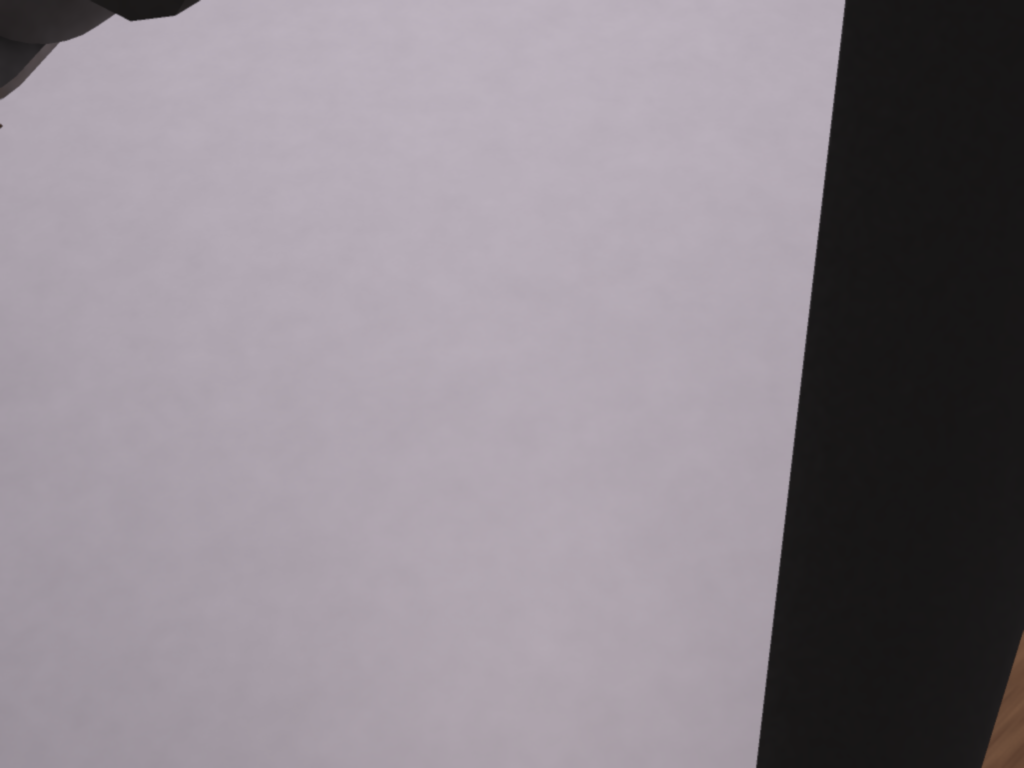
Tell me by how much the spot at (x=619, y=428) is farther from the camera than the spot at (x=925, y=6).
1.49 m

How far off is the spot at (x=619, y=428) from the spot at (x=551, y=502)?
0.13 m

Let me know whether the spot at (x=646, y=66) is farther from the camera than 1.5 m. (Y/N)
Y

Give the depth of the spot at (x=551, y=502) relative to the camera.
1.68 m

Give the depth of the spot at (x=1021, y=672) relative to the camera.
0.76 m

Can you tell me which is farther away, the spot at (x=27, y=694) or the spot at (x=821, y=359)?
The spot at (x=27, y=694)

